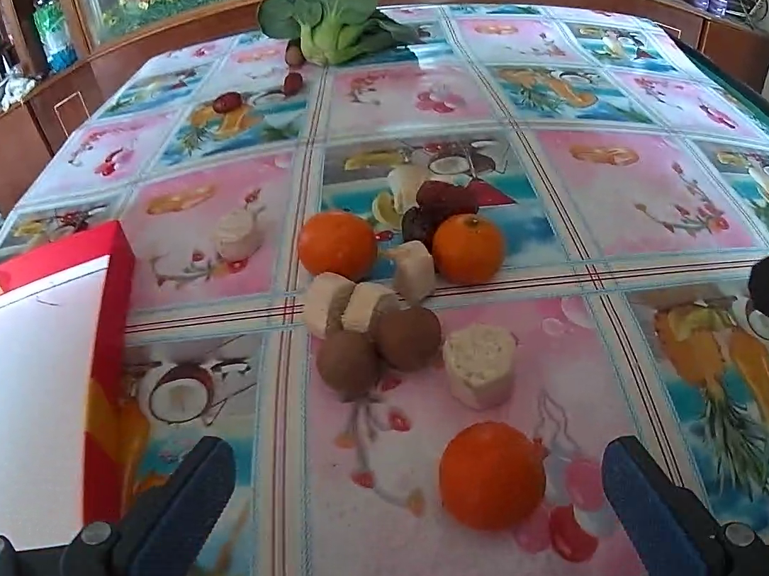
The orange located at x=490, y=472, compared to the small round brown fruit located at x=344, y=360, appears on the right side in the image.
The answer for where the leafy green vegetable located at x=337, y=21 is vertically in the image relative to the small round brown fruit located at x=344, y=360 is up.
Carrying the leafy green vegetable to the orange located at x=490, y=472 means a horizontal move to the right in the frame.
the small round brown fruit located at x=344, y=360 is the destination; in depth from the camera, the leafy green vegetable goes closer
